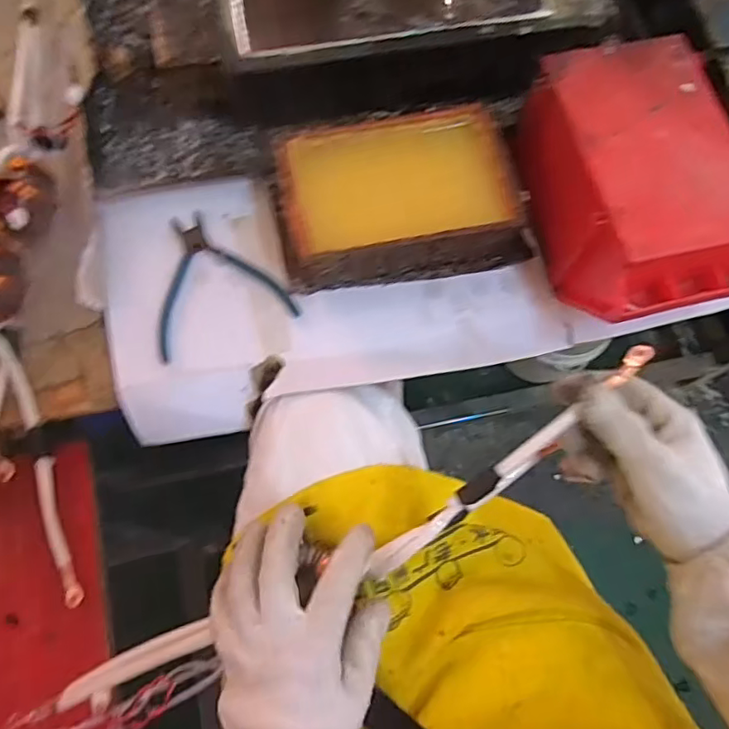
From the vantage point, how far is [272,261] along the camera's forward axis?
0.556 metres

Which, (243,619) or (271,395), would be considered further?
(271,395)

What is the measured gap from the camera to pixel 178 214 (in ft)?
1.867

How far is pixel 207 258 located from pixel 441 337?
23.0 cm

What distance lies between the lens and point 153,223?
1.843ft

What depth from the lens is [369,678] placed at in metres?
0.366

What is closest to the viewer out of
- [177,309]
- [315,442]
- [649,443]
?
[649,443]

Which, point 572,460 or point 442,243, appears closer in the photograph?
point 572,460

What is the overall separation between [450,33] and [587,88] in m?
0.142

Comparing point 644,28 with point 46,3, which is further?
point 644,28

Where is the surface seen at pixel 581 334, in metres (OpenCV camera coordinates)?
(0.198, -0.027, 0.537)

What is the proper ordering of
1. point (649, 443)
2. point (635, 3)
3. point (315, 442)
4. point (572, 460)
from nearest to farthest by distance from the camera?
point (649, 443)
point (572, 460)
point (315, 442)
point (635, 3)

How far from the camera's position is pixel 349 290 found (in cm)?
55.0

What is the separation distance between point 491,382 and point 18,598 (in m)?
1.048

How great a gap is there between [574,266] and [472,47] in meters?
0.227

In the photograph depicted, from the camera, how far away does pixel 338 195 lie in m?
0.538

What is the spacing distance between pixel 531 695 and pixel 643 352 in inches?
9.63

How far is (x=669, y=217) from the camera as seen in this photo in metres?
0.462

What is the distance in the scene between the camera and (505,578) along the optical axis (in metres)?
0.447

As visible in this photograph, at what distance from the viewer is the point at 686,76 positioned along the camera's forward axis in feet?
1.651

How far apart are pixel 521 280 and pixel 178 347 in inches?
12.72

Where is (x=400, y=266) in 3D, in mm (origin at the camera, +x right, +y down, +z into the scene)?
(34, -91, 551)

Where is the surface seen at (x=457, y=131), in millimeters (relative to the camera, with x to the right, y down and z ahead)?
(85, -214, 544)
